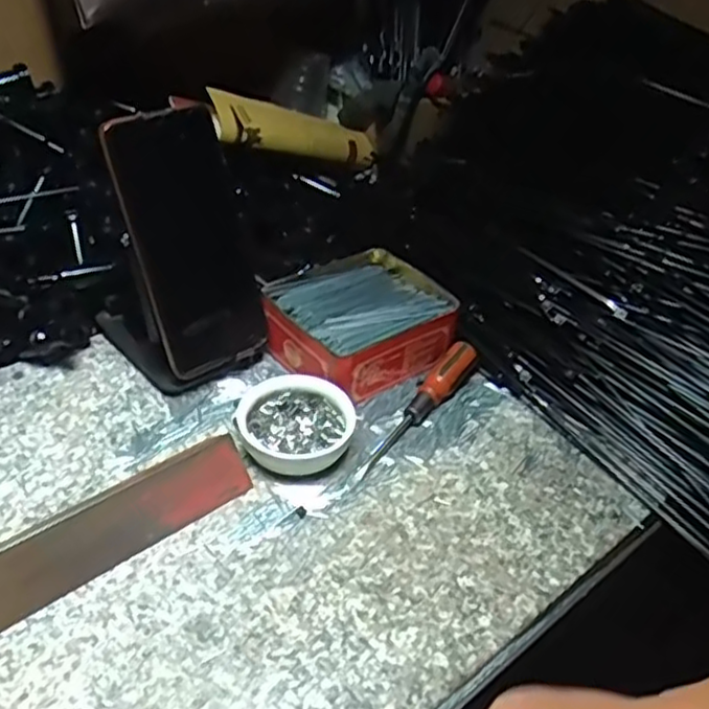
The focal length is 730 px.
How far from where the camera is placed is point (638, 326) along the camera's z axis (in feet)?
1.77

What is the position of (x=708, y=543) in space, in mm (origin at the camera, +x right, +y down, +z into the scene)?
(216, 115, 444)

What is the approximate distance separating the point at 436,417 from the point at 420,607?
14.9cm

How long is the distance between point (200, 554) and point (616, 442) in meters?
0.28

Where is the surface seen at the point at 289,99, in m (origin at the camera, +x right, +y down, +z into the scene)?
(-0.069, -0.270, 0.772)

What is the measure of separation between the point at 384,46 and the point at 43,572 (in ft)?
2.03

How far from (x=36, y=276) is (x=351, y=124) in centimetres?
41.5

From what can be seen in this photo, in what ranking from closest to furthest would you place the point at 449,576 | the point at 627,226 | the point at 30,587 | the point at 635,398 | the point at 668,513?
1. the point at 30,587
2. the point at 449,576
3. the point at 668,513
4. the point at 635,398
5. the point at 627,226

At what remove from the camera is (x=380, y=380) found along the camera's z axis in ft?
1.71

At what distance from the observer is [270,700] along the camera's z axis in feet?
1.11

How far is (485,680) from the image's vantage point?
0.36 meters

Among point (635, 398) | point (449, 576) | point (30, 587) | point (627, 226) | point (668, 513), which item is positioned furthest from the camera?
point (627, 226)

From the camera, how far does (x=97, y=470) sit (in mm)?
442

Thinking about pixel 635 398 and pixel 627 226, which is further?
pixel 627 226

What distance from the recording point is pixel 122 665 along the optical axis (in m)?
0.35

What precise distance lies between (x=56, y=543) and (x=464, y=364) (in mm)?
291

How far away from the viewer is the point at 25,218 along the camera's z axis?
0.54 meters

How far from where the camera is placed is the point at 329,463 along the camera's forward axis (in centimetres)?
44.2

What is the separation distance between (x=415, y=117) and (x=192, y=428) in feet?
1.53

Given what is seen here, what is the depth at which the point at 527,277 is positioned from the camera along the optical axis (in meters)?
0.58

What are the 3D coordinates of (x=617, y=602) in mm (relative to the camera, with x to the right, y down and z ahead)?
(147, 139, 408)

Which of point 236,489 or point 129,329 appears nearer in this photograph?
point 236,489

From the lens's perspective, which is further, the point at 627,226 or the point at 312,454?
the point at 627,226
